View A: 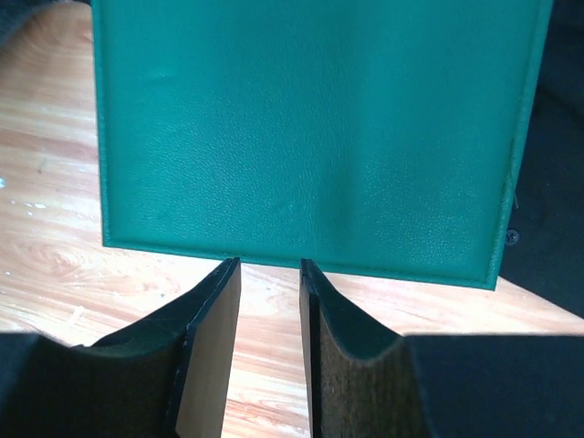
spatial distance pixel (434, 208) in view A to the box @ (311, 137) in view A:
7.2 centimeters
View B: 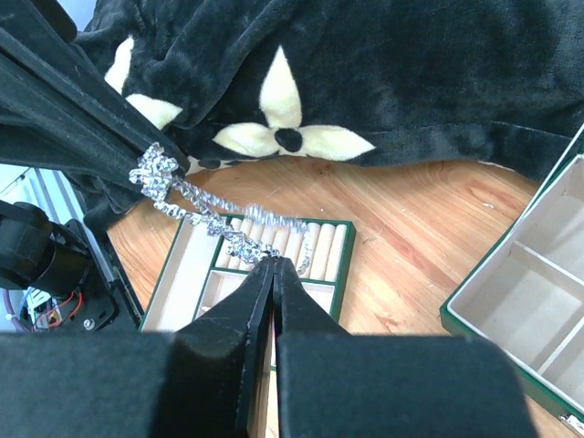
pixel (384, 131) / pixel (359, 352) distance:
34.9 centimeters
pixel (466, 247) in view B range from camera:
36.8 centimeters
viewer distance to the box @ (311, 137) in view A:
20.2 centimeters
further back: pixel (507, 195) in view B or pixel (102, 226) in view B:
Pixel (102, 226) in view B
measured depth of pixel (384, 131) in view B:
36.0 centimeters
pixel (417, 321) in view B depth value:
35.3 centimeters
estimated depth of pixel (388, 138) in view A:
19.7 centimeters
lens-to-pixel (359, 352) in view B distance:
3.3 centimeters
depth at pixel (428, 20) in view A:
18.2 centimeters
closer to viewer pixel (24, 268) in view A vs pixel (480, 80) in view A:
Pixel (480, 80) in view A
